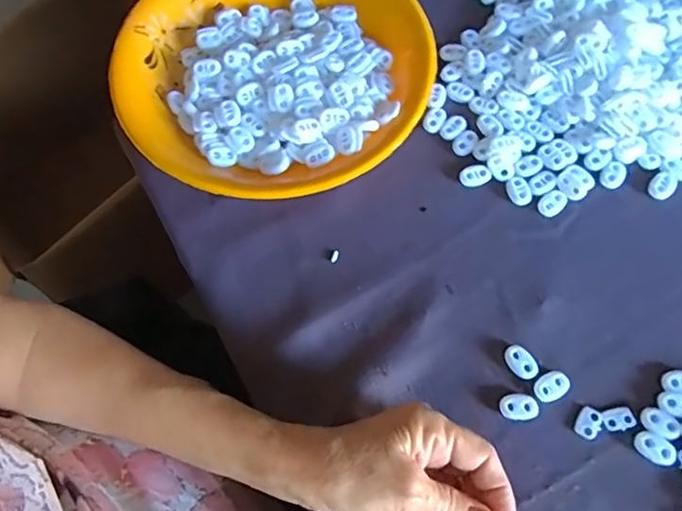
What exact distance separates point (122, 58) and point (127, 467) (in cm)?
30.3

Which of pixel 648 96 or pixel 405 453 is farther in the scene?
pixel 648 96

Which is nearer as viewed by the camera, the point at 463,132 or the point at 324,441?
the point at 324,441

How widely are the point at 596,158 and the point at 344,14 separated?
0.229 meters

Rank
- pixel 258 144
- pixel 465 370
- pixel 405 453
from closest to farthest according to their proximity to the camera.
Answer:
pixel 405 453 → pixel 465 370 → pixel 258 144

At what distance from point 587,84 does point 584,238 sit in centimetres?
12.6

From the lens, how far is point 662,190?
1.398ft

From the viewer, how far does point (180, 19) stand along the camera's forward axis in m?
0.462

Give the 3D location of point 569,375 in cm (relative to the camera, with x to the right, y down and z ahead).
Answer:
(14.6, 7.7, 37.5)

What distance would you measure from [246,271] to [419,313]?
0.125m

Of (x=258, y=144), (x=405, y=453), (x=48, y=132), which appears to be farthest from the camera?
(x=48, y=132)

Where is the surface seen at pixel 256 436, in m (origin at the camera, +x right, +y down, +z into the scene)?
(-0.046, 0.097, 0.296)

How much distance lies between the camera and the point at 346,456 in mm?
283

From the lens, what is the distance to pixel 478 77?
18.03 inches

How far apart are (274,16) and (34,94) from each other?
2.253ft

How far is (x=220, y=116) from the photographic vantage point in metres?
0.418

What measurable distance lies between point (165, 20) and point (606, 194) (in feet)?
1.228

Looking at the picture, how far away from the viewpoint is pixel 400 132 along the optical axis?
40.0 cm

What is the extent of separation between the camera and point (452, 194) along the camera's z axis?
42.7cm

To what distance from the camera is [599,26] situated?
1.506ft

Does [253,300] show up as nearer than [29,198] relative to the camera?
Yes

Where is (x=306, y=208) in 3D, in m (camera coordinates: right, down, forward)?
(-0.027, -0.035, 0.416)

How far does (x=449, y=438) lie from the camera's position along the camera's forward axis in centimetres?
30.1
